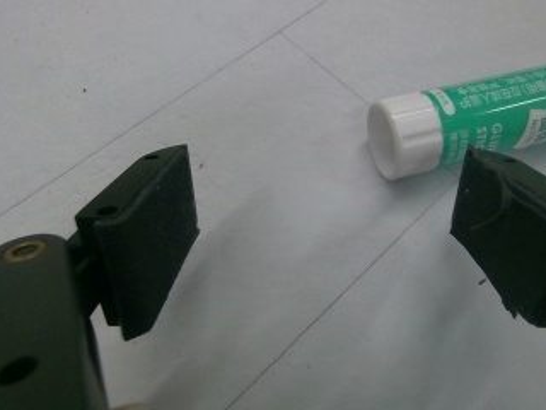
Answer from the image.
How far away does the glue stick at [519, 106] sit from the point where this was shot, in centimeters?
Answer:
Roughly 10.2 centimeters.
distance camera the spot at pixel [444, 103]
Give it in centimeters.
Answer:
Around 10.3 centimeters.
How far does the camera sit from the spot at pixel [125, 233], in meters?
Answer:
The depth is 0.071 meters.
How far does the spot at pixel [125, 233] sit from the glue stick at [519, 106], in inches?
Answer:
~4.3 inches
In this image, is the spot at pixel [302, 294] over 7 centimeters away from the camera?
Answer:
Yep
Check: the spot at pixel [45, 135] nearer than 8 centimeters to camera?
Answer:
Nope
